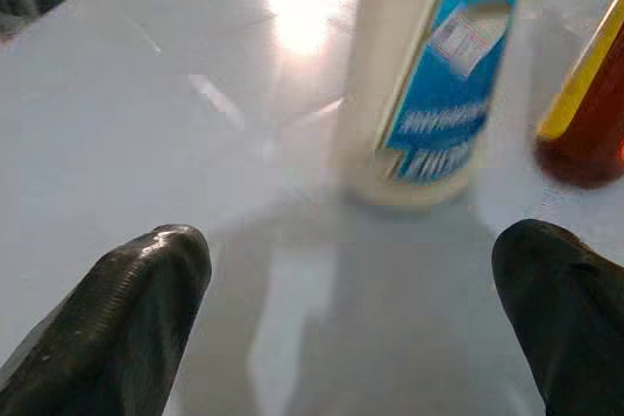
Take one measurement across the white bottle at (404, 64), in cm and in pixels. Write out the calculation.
Physical size: about 4.5 cm
Endpoints: (352, 56), (494, 80)
Size in pixels = sqrt((494 - 352)^2 + (80 - 56)^2) = 144 px
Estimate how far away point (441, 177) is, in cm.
16.4
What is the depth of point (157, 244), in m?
0.082
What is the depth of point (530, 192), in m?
0.194
